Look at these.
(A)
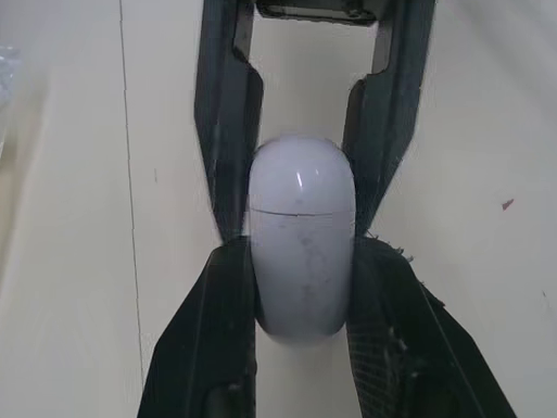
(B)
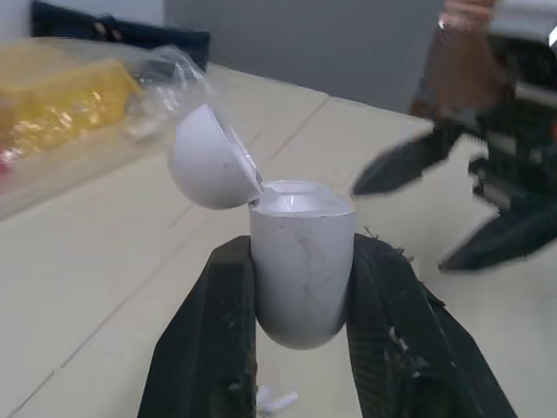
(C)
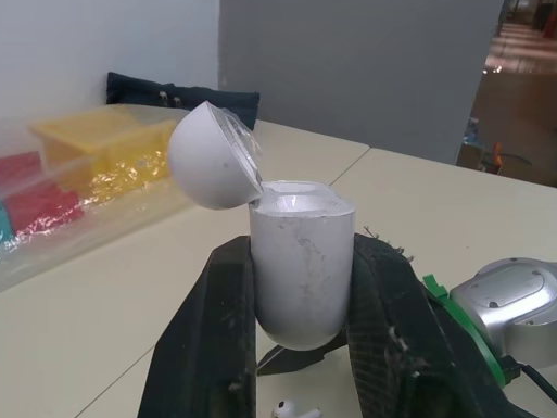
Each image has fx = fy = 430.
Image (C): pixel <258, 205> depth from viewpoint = 82 mm
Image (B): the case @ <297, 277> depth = 77 mm
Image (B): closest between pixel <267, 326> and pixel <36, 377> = pixel <267, 326>
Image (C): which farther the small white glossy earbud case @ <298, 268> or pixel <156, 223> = pixel <156, 223>
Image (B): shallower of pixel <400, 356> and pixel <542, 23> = pixel <400, 356>
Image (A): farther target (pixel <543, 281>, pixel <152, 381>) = pixel <543, 281>
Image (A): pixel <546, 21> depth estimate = 245 mm
